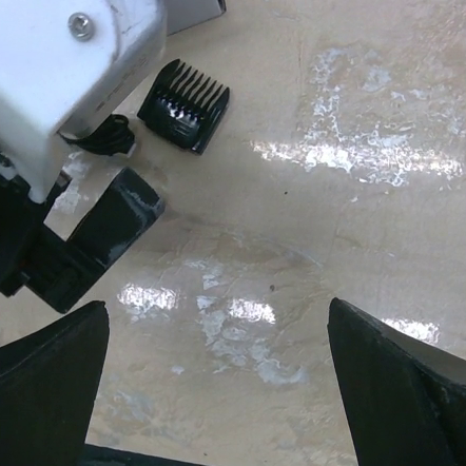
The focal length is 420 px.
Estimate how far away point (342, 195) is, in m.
0.27
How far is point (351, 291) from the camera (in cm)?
27.2
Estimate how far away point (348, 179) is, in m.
0.26
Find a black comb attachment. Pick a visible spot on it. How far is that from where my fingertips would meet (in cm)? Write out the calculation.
Where the fingertips would meet: at (216, 309), depth: about 14.9 cm
Black comb attachment: at (185, 105), depth: about 26.5 cm
Forward = object depth - fingertip depth = 26.5 - 14.9 = 11.6 cm
Right of the fingertips: about -2.1 cm
Down from the fingertips: about -11.6 cm
Total distance = sqrt(forward^2 + right^2 + down^2) = sqrt(11.6^2 + (-2.1)^2 + (-11.6)^2) = 16.5 cm
